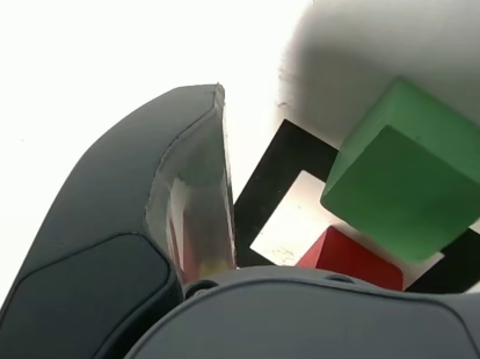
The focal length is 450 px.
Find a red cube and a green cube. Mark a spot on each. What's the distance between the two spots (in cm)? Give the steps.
Red cube: at (350, 257), depth ~ 20.0 cm
Green cube: at (415, 170), depth ~ 13.7 cm
Gap in the image plane ~ 4.4 cm
Depth gap = 20.0 - 13.7 = 6.3 cm
Straight-line distance = sqrt(gap in the image plane**2 + depth gap**2) = sqrt(4.4**2 + 6.3**2) = 7.7 cm
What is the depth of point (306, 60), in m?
0.177
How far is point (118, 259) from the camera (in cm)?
7.0
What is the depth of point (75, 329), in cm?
6.2
